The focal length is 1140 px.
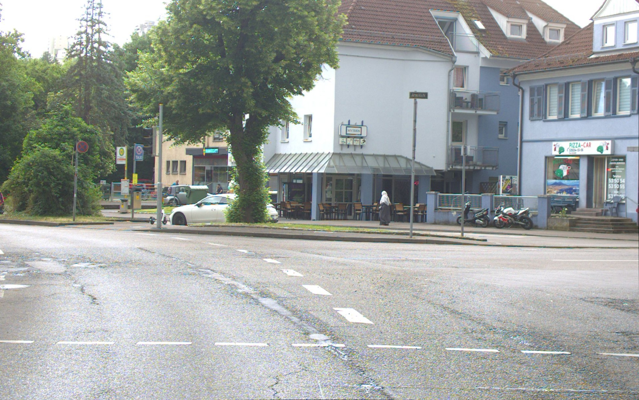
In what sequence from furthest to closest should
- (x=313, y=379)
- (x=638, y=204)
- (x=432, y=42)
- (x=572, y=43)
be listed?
(x=432, y=42)
(x=572, y=43)
(x=638, y=204)
(x=313, y=379)

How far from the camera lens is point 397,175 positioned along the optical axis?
65.8 metres

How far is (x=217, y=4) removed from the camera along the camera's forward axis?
33.0 m

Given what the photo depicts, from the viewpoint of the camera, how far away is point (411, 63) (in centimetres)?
5806

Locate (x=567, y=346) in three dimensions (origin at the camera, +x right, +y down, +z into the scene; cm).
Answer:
(246, 146, 1121)

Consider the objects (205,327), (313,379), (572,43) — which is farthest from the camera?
(572,43)

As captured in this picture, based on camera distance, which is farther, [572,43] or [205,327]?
[572,43]

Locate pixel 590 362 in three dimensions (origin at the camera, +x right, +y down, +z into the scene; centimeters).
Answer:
(245, 149, 1026)

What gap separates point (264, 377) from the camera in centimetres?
877

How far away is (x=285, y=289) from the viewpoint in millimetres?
16052

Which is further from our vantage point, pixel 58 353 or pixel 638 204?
pixel 638 204

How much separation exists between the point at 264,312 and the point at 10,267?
7477 mm

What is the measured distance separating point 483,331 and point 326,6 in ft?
76.3

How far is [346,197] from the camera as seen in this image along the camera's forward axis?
6146 centimetres

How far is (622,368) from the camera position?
9.85 m

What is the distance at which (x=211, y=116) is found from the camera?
38172 mm

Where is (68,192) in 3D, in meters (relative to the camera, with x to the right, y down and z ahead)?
(-9.66, -0.13, 44.21)

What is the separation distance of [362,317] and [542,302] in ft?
12.4

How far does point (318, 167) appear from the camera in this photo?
187ft

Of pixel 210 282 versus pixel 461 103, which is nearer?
pixel 210 282

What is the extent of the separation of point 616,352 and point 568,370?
57.8 inches

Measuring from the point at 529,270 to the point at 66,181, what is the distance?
24799 millimetres

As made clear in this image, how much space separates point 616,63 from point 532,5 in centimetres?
1720
